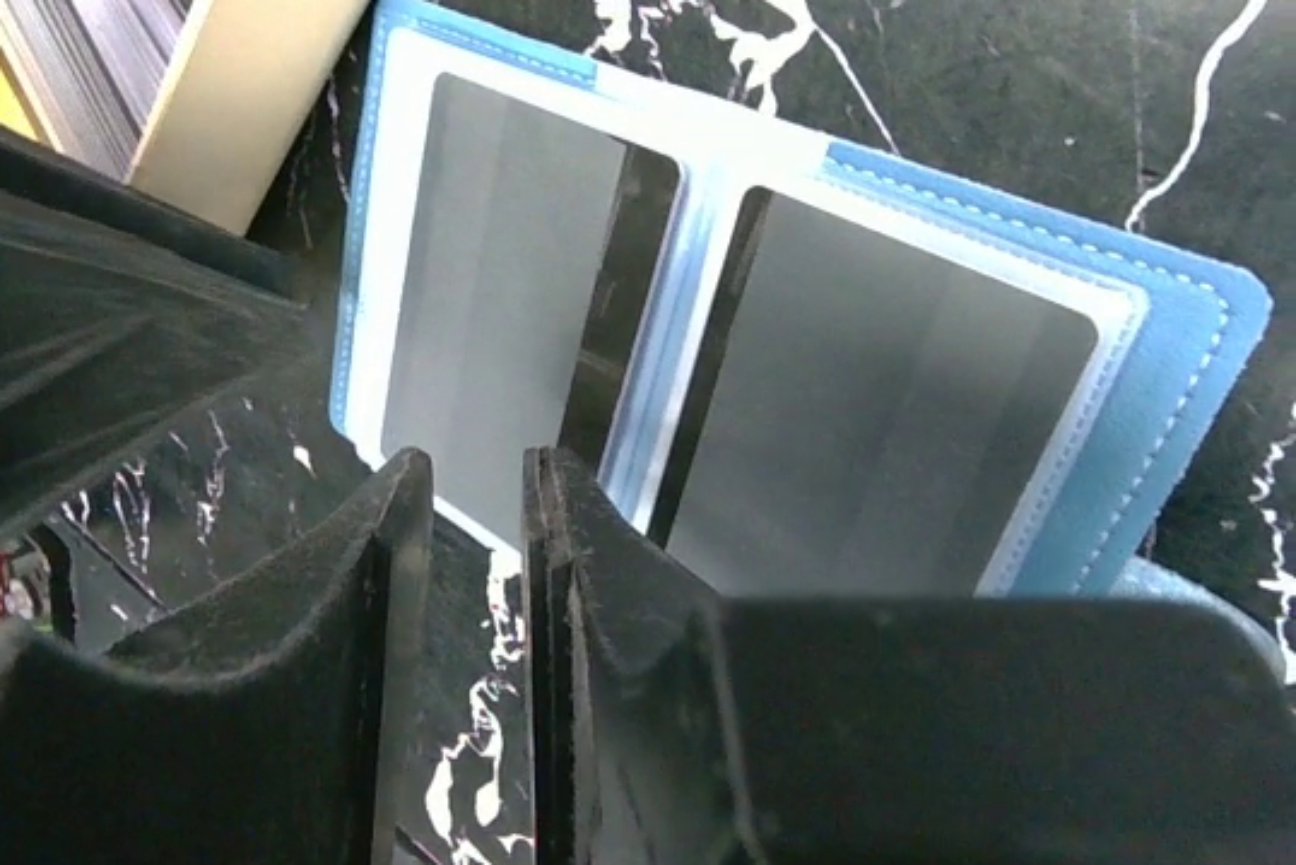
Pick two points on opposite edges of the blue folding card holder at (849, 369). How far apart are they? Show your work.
True size ≈ 15.8 cm
Edges: (346, 237), (1162, 503)
Size in pixels = √((1162 - 346)² + (503 - 237)²) = 858 px
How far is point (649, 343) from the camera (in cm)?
16.4
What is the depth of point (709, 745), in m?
0.04
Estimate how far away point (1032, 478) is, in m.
0.13
